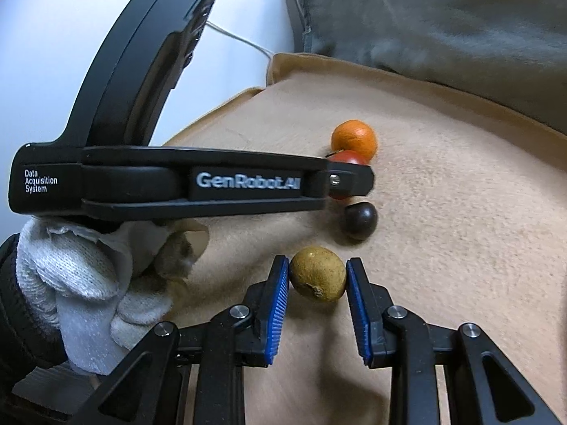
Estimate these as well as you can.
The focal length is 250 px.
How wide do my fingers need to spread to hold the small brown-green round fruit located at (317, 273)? It's about 2.6 cm across.
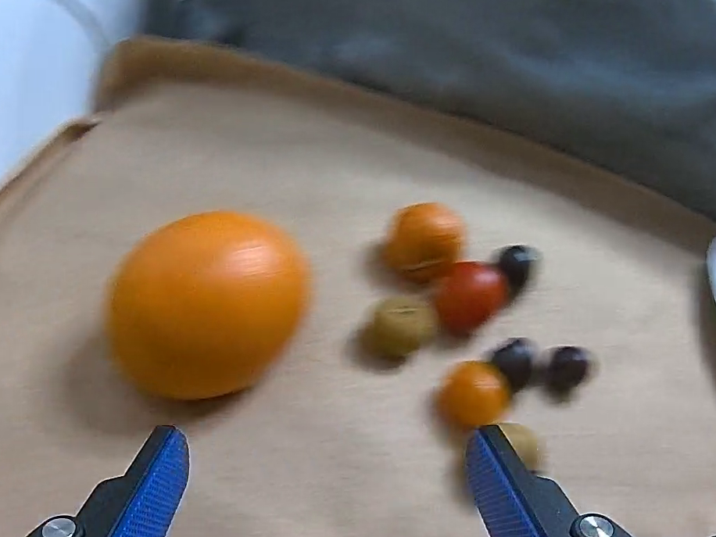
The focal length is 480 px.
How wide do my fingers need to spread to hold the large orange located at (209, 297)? It's about 6.1 cm across.
